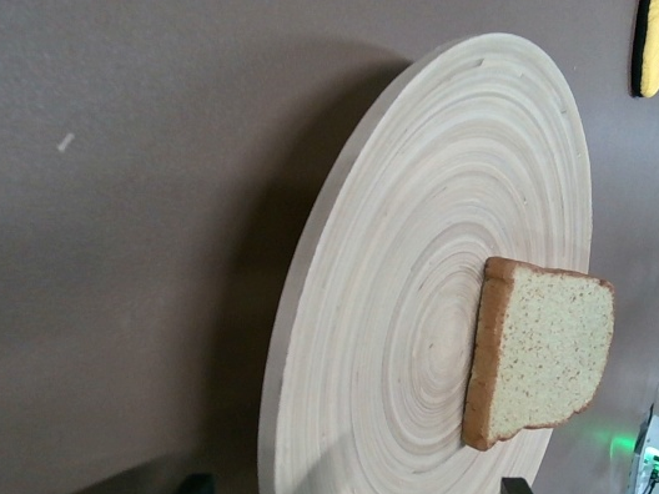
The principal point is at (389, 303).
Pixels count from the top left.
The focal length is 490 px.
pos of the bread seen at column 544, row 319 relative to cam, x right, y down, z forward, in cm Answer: (9.8, 1.0, 30.6)
